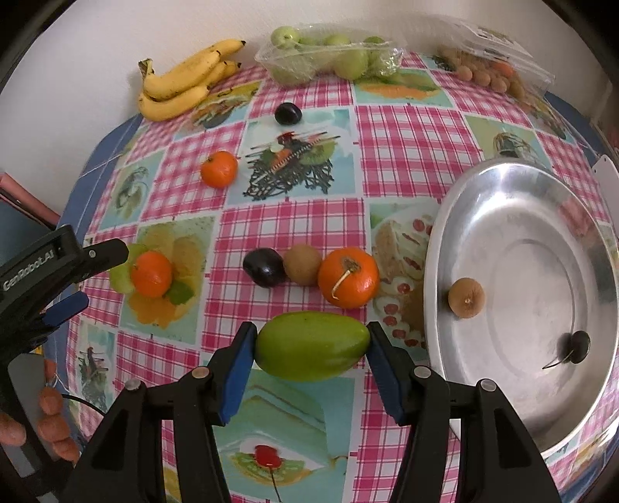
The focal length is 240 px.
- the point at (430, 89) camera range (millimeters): 204
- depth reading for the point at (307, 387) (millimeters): 143
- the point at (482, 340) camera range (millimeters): 126
